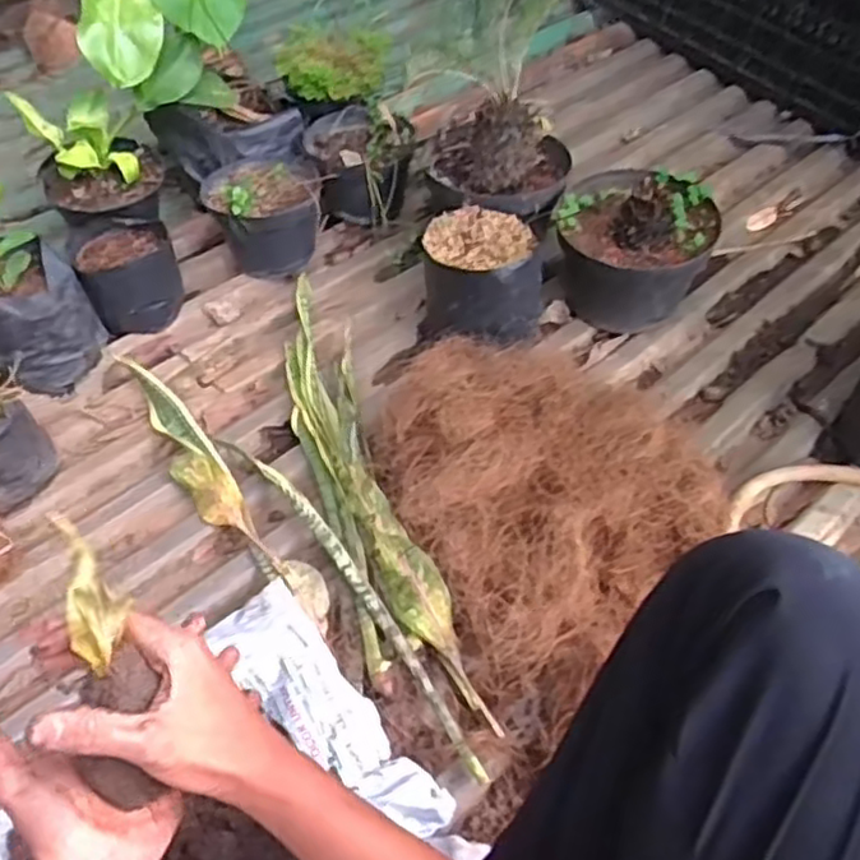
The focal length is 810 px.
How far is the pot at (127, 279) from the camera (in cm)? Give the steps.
Edge pixels: (121, 222), (121, 336)
True size ≈ 16.3 cm
Apparent size = 336 - 222 = 114 px
Depth = focal length · true size / apparent size = 810 · 16.3 / 114 = 115.8 cm
